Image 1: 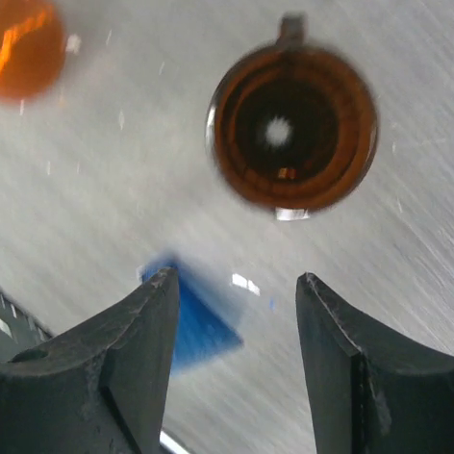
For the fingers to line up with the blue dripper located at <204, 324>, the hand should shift 3 cm left.
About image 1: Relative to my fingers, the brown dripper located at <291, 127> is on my right.
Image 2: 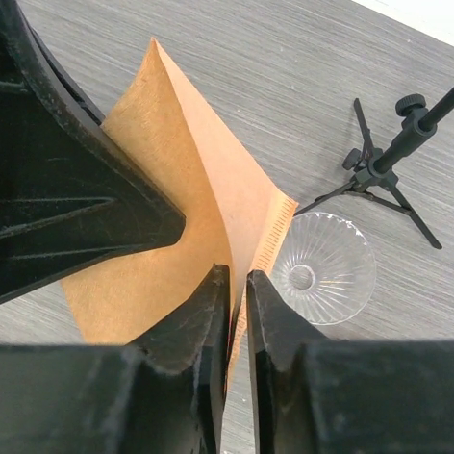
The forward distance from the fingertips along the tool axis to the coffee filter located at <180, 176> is 2 cm.
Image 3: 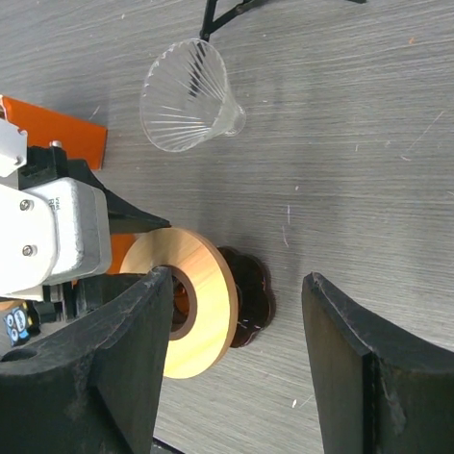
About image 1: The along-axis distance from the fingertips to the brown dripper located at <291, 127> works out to 19 cm.
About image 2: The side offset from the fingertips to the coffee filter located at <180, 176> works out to 2 cm left.
